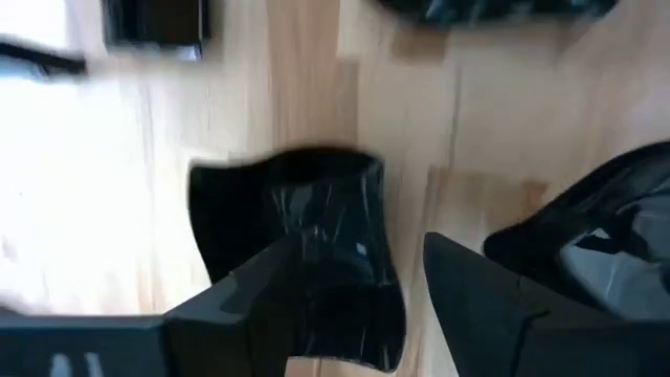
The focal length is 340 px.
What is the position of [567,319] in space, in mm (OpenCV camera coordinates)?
(39, 22, 57)

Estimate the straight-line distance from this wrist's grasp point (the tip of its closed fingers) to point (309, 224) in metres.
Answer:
0.028

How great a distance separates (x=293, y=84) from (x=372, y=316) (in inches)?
4.11

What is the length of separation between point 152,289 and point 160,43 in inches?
5.84

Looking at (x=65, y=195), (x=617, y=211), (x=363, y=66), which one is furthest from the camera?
(x=65, y=195)

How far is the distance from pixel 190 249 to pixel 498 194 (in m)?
0.165

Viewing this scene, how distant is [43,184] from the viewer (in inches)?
9.06

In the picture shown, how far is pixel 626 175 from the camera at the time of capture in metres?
0.106

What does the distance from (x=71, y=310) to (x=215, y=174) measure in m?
0.213

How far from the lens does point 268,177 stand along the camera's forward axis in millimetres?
131

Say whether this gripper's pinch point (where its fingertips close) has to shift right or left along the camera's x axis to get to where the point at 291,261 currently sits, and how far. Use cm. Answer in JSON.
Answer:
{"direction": "left", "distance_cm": 2.2}

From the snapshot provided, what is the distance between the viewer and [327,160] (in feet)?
0.409

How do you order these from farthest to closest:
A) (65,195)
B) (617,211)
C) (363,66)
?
(65,195) > (363,66) > (617,211)

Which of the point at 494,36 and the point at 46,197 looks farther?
the point at 46,197

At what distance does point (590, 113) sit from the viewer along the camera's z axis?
0.381 ft

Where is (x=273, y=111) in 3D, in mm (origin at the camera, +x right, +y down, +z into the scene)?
(-30, -38, 158)

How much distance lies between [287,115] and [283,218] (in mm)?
52

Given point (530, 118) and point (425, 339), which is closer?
point (530, 118)

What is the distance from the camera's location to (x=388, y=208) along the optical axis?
0.149 m

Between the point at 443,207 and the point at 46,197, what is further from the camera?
the point at 46,197

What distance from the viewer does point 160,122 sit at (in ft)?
0.600

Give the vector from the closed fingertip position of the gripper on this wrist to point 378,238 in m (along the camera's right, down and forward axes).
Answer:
(0.005, -0.002, 0.014)

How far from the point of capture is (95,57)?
0.189m

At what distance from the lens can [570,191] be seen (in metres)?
0.114

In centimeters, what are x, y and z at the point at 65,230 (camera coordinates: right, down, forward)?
(-18.9, 2.7, 23.3)

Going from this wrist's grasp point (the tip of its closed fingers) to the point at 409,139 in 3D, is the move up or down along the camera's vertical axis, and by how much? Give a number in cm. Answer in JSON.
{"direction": "up", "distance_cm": 4.1}

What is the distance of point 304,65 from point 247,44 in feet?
0.100
